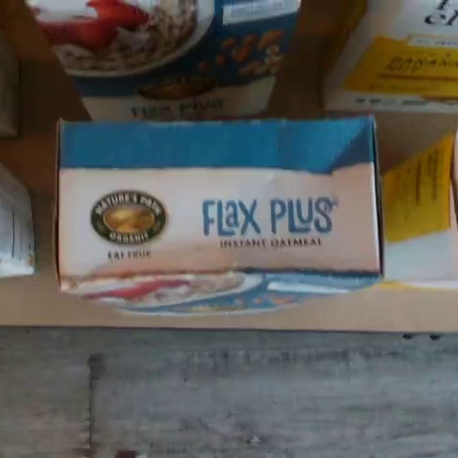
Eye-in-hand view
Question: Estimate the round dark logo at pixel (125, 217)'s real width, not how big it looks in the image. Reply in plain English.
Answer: About 29 mm.

